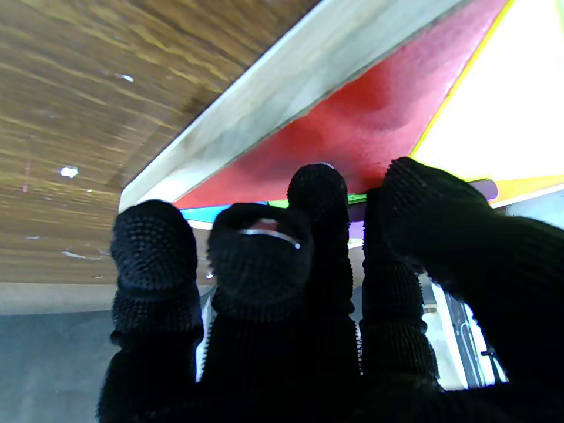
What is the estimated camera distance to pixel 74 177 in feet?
0.395

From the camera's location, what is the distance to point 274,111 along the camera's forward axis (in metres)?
0.078

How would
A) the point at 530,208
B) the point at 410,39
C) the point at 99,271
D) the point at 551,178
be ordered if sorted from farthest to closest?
1. the point at 99,271
2. the point at 530,208
3. the point at 551,178
4. the point at 410,39

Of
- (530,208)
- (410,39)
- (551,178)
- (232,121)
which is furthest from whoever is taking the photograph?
(530,208)

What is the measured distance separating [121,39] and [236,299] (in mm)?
63

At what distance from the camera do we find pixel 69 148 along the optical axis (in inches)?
4.02

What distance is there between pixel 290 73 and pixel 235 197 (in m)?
0.061

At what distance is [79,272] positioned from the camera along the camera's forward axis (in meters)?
0.285

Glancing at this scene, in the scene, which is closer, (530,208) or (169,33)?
(169,33)

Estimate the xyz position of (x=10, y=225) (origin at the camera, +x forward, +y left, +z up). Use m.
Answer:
(0.161, 0.135, -0.007)

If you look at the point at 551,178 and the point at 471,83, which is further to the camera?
the point at 551,178

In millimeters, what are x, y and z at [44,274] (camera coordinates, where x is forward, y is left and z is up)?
(277, 204, -54)

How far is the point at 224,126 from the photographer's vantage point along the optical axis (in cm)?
8.6

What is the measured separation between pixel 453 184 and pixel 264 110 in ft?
0.158

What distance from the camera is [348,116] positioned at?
0.262 ft

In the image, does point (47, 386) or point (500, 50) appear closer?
point (500, 50)

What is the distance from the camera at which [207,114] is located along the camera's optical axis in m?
0.091

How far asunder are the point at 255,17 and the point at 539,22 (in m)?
0.055

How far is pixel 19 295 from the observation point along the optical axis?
0.312 metres

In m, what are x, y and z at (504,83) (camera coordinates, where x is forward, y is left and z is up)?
(0.076, -0.054, 0.031)

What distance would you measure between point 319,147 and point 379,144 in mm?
19

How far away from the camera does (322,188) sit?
9.1 cm

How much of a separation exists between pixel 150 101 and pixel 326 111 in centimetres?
4.7
